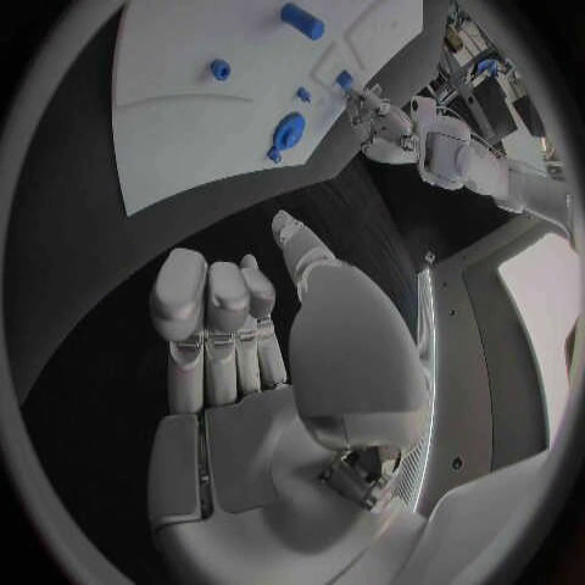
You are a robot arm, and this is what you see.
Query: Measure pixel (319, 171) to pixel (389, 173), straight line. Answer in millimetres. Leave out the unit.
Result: 2503
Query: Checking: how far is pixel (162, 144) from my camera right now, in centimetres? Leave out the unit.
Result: 10.5
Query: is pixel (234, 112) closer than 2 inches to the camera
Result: Nope.
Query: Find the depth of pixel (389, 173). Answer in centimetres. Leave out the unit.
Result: 210.0
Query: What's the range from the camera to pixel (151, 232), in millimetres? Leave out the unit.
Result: 187
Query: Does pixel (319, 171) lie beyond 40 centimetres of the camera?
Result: Yep.
